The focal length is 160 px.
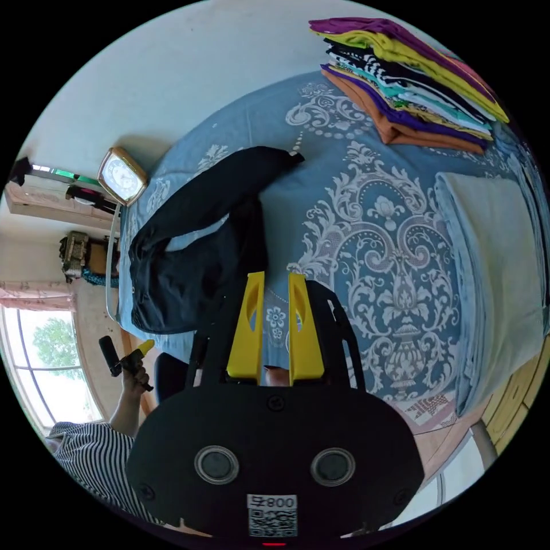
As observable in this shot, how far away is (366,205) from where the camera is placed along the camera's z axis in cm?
21.1

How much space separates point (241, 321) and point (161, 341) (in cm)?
53.2

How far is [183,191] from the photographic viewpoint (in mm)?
388

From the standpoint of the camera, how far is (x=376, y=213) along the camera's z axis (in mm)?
205

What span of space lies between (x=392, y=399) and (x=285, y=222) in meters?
0.343

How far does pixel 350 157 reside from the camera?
219 mm

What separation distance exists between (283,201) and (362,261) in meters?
0.170

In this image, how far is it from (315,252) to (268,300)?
0.111 m

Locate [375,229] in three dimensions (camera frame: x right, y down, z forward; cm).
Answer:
(14.5, -7.6, 20.6)

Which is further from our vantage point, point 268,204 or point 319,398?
point 268,204

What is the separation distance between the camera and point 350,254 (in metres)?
0.221

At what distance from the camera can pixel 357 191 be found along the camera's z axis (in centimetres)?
21.6

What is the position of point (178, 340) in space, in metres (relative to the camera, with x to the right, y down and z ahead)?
(-0.281, 0.166, 0.389)

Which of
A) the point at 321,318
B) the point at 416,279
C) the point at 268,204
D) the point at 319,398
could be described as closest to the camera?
the point at 319,398

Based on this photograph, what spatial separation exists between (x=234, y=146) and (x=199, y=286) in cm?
38.2

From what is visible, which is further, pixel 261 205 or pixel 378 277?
pixel 261 205

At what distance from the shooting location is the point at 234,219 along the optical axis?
301 millimetres

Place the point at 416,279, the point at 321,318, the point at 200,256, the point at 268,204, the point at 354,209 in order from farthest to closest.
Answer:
the point at 200,256
the point at 268,204
the point at 354,209
the point at 416,279
the point at 321,318

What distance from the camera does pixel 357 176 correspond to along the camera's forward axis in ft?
0.703

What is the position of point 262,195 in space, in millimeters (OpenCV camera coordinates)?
(-29, -166, 290)

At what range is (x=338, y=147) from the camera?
0.228 meters

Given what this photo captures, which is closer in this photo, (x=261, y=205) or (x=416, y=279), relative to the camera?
(x=416, y=279)

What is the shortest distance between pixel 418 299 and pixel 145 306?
2.486ft
